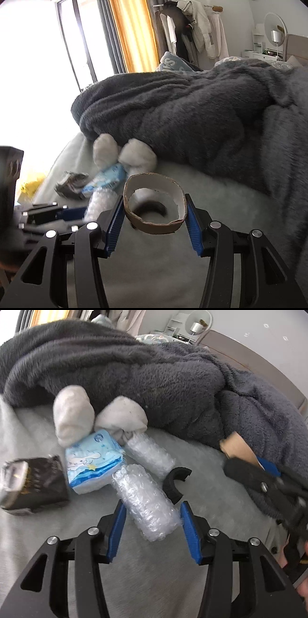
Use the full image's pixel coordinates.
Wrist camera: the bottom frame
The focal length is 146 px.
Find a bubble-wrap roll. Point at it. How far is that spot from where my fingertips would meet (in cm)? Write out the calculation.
Where the fingertips would meet: pixel (152, 505), depth ~ 13.1 cm
Bubble-wrap roll: pixel (147, 502), depth ~ 10.2 cm
Ahead = object depth - fingertip depth = 10.2 - 13.1 = -2.9 cm
Right of the fingertips ~ -0.4 cm
Down from the fingertips ~ -1.0 cm
Distance = sqrt(ahead**2 + right**2 + down**2) = sqrt((-2.9)**2 + (-0.4)**2 + (-1.0)**2) = 3.1 cm
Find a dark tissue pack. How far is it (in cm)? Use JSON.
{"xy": [31, 482], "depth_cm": 8.8}
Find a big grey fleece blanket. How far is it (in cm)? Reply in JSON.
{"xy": [154, 379], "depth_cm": 17.4}
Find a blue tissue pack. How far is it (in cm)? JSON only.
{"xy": [94, 464], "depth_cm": 12.6}
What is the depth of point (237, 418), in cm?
23.7
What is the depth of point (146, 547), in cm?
11.7
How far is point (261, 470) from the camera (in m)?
0.09
